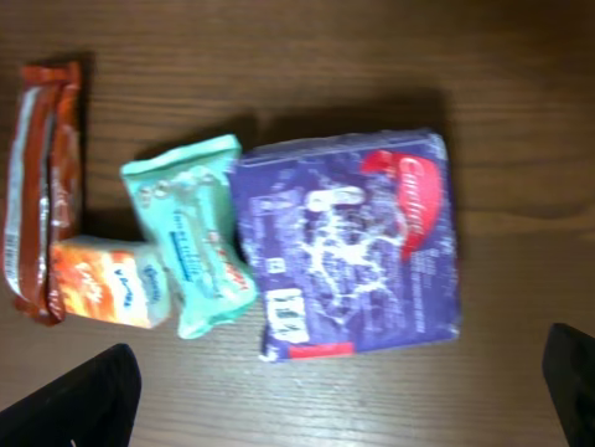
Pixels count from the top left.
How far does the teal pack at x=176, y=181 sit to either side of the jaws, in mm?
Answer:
left by 92
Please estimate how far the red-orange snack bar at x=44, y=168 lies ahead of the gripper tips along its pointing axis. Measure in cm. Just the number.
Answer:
17.5
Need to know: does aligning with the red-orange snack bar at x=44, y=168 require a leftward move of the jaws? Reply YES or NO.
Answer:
YES
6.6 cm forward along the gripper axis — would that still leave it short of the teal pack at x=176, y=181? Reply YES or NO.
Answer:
YES
